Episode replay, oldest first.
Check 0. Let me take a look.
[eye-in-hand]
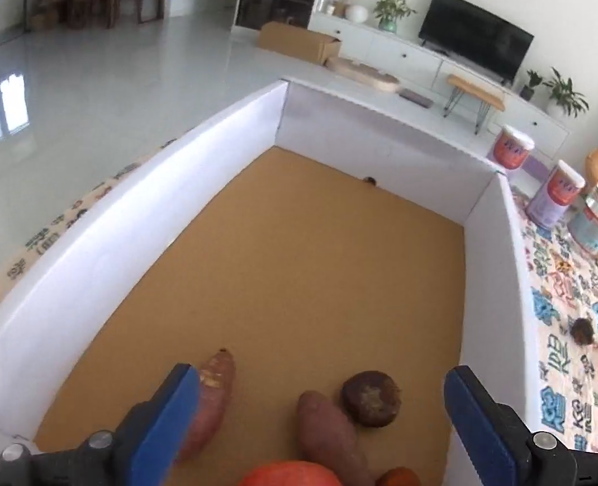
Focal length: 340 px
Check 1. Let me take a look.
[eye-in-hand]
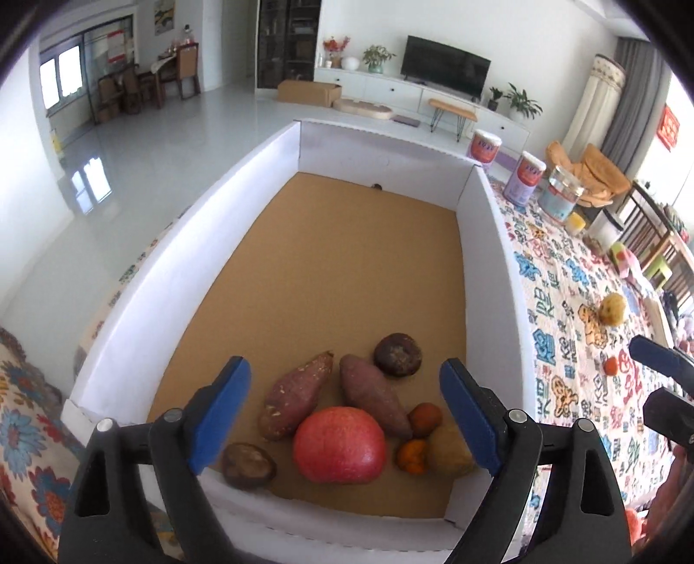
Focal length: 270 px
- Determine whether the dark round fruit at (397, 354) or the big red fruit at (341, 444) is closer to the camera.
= big red fruit
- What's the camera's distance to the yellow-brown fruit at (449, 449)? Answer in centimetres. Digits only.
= 15.7
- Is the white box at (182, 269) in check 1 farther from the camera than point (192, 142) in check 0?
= No.
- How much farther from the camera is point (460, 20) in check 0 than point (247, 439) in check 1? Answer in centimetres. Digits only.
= 192.6
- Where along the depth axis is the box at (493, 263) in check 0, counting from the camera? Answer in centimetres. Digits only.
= 29.5
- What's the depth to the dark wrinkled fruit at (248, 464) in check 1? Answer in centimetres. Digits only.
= 15.6
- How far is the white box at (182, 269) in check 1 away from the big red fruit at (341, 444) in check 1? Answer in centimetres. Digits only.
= 19.4
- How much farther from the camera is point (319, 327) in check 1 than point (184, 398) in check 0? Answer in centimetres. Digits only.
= 17.2
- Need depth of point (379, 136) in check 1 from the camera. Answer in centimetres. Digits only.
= 35.6
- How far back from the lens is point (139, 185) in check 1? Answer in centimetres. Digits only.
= 133.3
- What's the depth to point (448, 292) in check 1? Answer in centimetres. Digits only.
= 31.0
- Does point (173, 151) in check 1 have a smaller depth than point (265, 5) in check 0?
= Yes.
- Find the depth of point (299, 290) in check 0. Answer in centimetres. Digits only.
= 30.2
